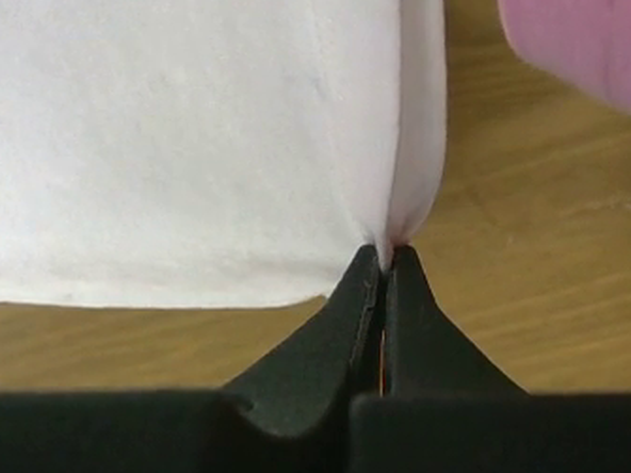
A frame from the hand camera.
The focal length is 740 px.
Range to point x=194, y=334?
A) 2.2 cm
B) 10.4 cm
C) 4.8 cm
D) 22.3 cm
D)

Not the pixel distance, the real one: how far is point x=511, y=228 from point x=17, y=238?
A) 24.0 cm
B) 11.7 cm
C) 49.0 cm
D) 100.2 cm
B)

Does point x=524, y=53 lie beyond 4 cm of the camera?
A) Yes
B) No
A)

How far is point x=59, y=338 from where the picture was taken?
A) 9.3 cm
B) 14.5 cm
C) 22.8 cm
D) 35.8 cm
C)

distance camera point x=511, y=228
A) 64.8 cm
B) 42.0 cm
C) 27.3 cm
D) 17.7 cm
D)

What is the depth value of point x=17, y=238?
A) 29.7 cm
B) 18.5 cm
B)

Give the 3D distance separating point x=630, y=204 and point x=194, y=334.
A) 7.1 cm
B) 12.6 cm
B)

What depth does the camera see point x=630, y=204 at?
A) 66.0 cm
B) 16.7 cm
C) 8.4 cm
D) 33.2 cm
B)

